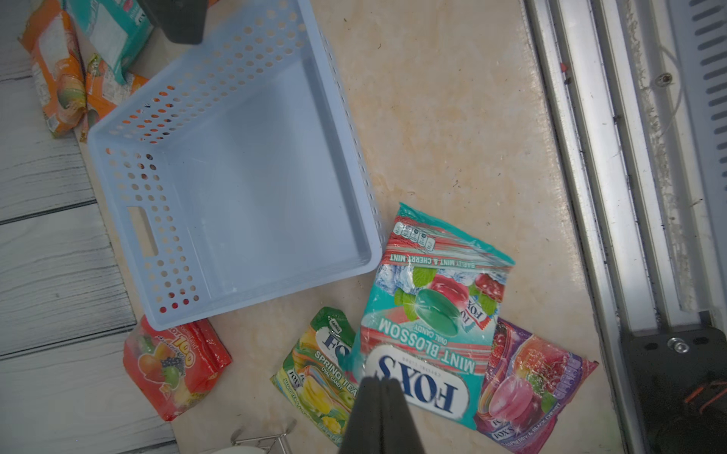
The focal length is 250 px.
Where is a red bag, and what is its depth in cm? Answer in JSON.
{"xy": [175, 360], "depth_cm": 36.8}
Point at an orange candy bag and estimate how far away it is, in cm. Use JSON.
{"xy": [107, 93], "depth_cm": 37.5}
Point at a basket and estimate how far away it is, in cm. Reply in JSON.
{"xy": [225, 155], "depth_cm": 34.8}
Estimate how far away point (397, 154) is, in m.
0.284
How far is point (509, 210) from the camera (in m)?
0.259
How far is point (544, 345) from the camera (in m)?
0.251
